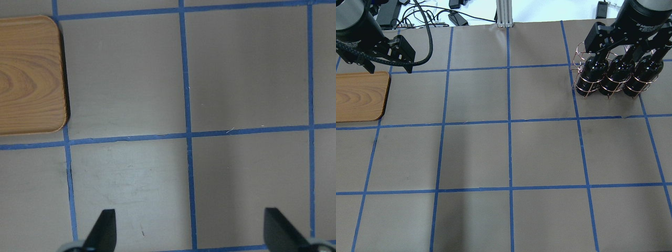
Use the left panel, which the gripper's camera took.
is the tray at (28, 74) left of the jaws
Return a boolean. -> true
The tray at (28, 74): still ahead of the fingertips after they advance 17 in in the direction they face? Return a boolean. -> false
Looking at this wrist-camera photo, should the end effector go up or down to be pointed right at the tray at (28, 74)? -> up
